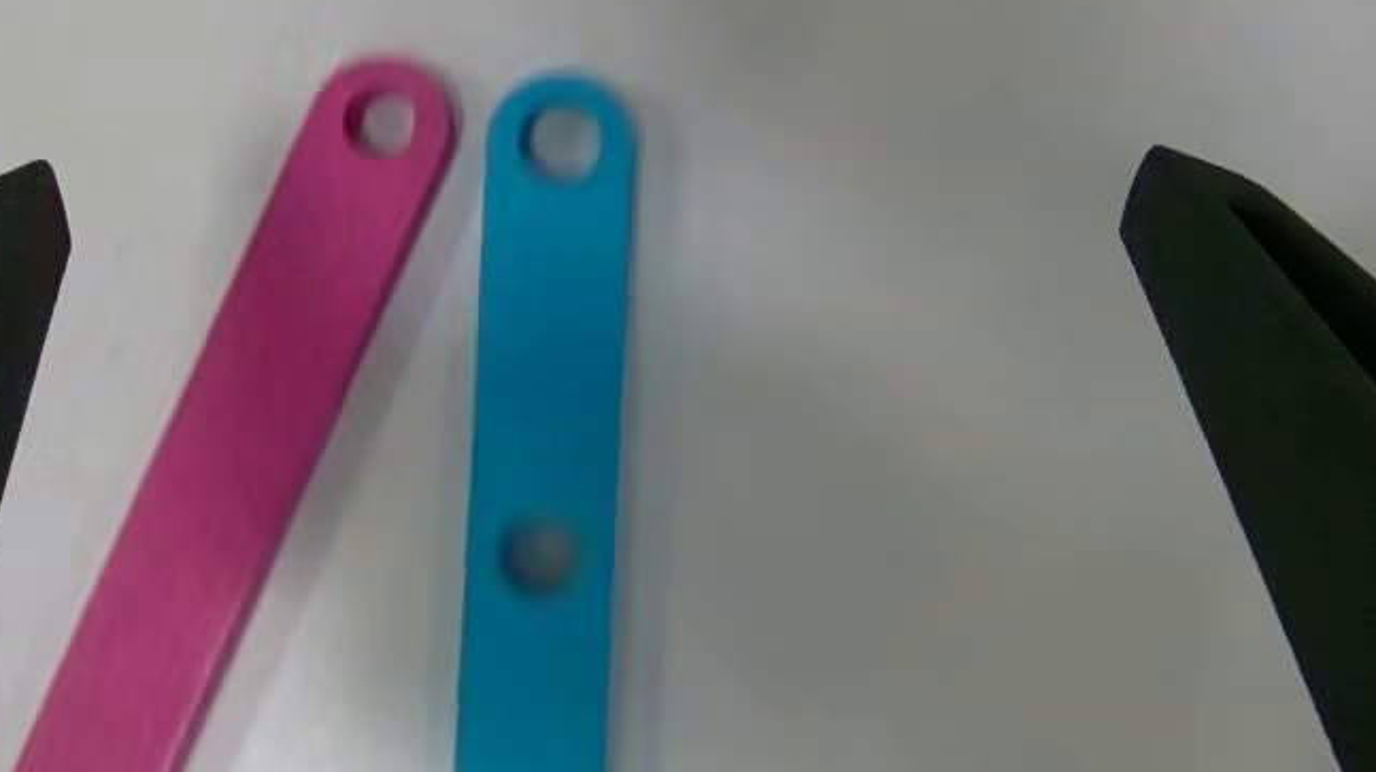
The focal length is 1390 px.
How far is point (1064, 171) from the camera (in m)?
0.17
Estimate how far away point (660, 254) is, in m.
0.17
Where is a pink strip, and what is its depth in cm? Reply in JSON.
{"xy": [226, 498], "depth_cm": 16.9}
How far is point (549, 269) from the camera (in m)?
0.17
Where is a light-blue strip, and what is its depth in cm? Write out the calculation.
Location: (545, 498)
Opposite edges: (466, 528), (618, 535)
Span in the image = sqrt((618 - 466)^2 + (535 - 528)^2) = 152 px
Actual span ≈ 1.8 cm
Depth = focal length * actual span / span in the image = 1390 * 1.8 / 152 = 16.5 cm
